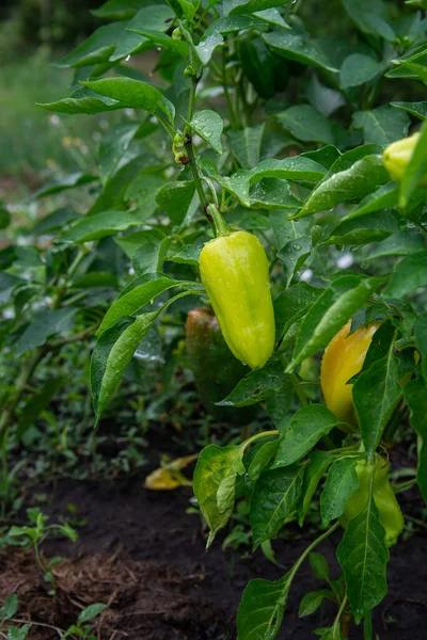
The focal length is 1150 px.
For my lab report, what is the width of the ripening pepper at (240,294)? No need to be exact. Answer: Roughly 5 cm
How wide do my fingers need to spread to hold the small green leaf at (364,560)? No need to be exact. Answer: Roughly 4 cm
How far does the small green leaf at (364,560) sit from the ripening pepper at (240,294)? No need to be exact. Answer: Roughly 23 cm
Estimate the physical length of the ripening pepper at (240,294) from the picture. No need to be exact. Answer: Roughly 11 cm
How far into the scene is the small green leaf at (364,560), counting from the camera? No need to be exact. Answer: Roughly 91 cm
